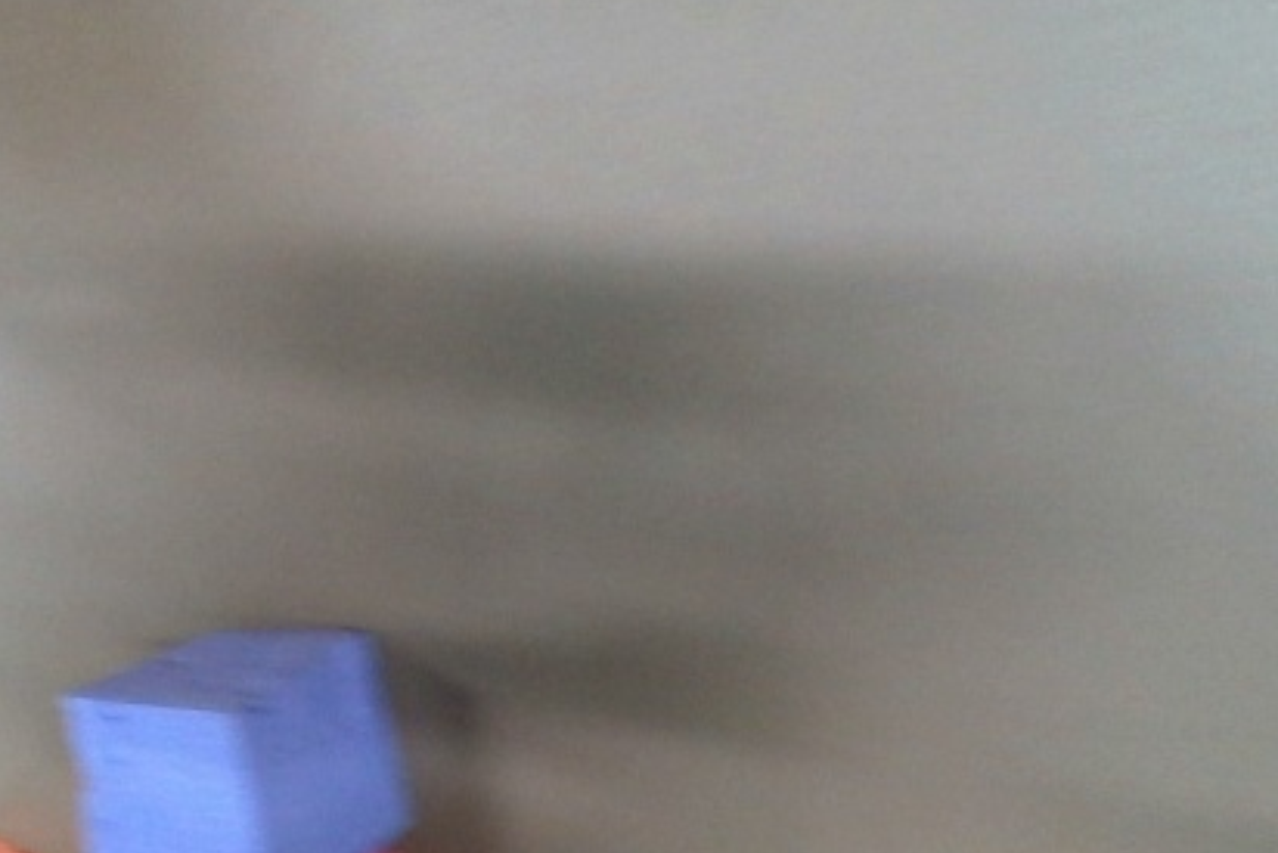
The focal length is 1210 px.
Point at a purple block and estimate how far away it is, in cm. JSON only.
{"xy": [237, 761], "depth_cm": 27.1}
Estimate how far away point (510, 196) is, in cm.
28.2
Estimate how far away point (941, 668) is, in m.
0.26
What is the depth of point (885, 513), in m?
0.26
